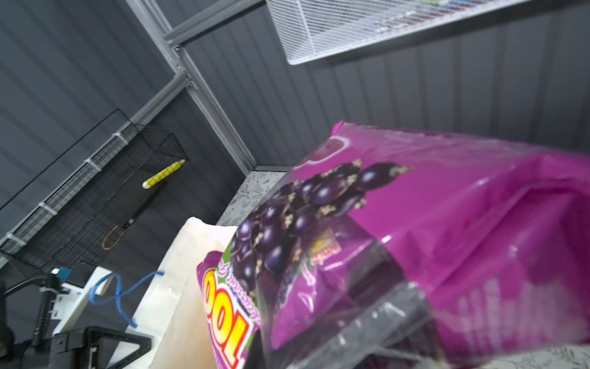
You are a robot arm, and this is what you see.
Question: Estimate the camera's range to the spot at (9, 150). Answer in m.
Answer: It's roughly 0.465 m from the lens.

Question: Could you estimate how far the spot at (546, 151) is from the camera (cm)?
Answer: Estimated at 7.9 cm.

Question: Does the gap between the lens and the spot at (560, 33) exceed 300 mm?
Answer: Yes.

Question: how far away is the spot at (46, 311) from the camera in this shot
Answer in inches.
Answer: That's 11.3 in.

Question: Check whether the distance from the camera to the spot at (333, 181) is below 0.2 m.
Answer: Yes.

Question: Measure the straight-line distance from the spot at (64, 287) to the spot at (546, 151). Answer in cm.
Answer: I'd say 45.8 cm.

